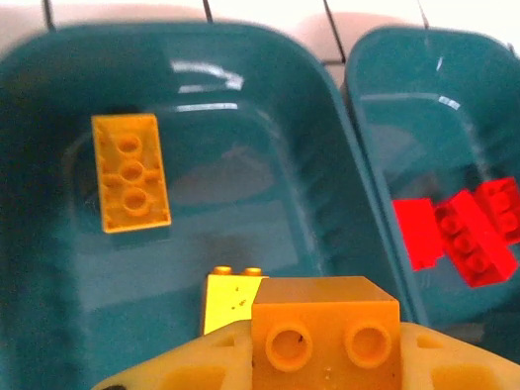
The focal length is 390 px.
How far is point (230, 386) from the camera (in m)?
0.06
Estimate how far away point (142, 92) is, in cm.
22.2
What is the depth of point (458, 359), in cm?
6.9
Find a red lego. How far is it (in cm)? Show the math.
Position in the image: (477, 249)
Edge pixels: (446, 202), (498, 282)
Size in pixels = √((498 - 446)² + (282 - 202)²) = 95 px
Actual size ≈ 6.5 cm
Distance from the camera = focal length · actual size / size in pixels = 390 · 6.5 / 95 = 26.7 cm
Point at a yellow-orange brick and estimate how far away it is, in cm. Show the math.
Position in the image: (326, 333)
Edge pixels: (253, 357), (399, 357)
Size in pixels = 399 - 253 = 146 px
Actual size ≈ 2.7 cm
Distance from the camera = focal length · actual size / size in pixels = 390 · 2.7 / 146 = 7.2 cm
